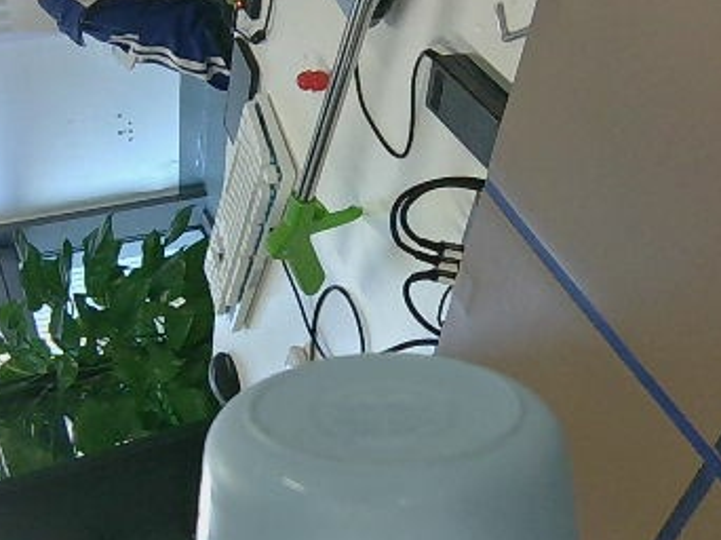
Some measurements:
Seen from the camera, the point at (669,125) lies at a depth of forty-nine centimetres.
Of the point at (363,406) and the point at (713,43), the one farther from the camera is the point at (713,43).
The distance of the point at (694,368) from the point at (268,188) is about seventy-six centimetres.
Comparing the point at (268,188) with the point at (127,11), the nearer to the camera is the point at (268,188).
